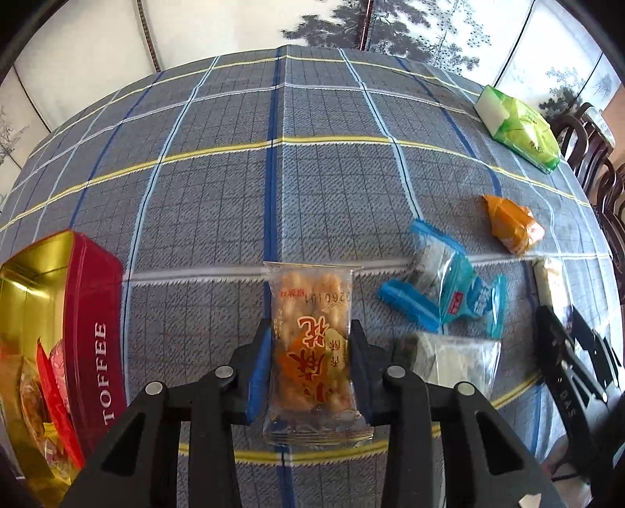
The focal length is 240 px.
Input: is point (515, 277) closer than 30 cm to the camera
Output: yep
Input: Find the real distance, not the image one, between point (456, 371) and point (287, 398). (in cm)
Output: 8.4 cm
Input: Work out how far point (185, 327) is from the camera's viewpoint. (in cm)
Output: 12.4 cm
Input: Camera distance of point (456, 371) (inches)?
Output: 3.8 in
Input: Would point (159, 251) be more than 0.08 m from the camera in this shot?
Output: yep
